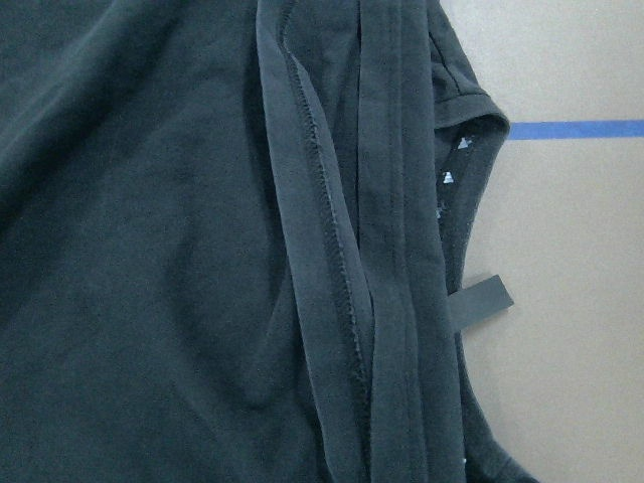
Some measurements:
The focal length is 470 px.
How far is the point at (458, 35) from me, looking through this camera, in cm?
26.0 centimeters

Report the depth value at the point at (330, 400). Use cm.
19.6 centimeters

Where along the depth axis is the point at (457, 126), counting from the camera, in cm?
23.3 centimeters

